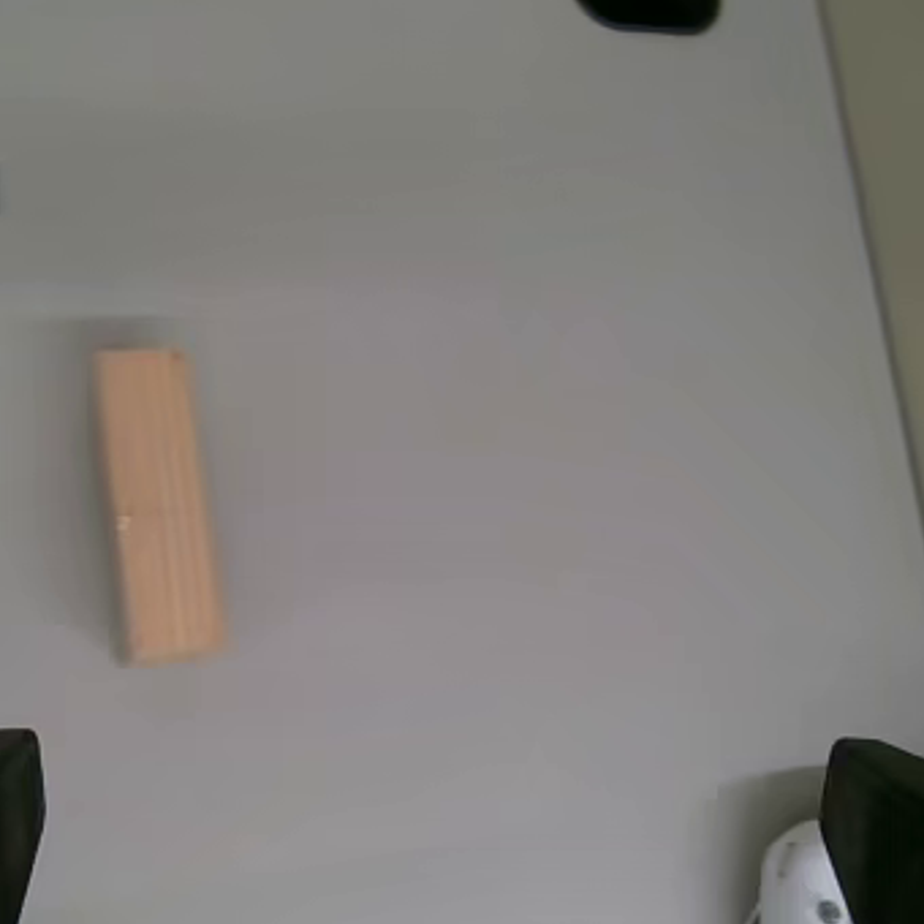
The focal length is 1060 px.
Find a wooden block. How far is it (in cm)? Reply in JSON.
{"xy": [172, 607], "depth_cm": 41.5}
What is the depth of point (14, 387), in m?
0.47
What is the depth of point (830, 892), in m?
0.48
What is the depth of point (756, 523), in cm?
56.7
